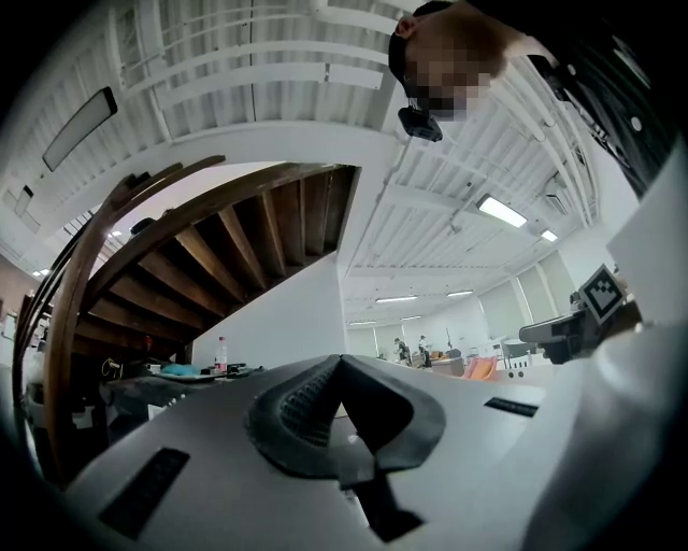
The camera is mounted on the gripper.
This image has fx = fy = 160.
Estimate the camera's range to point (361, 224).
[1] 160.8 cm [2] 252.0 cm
[1] 160.8 cm

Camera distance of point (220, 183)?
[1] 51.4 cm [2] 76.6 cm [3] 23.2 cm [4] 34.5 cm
[2] 76.6 cm

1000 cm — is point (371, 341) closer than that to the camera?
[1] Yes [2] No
[1] Yes

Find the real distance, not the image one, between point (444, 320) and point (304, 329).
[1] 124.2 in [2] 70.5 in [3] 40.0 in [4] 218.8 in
[4] 218.8 in

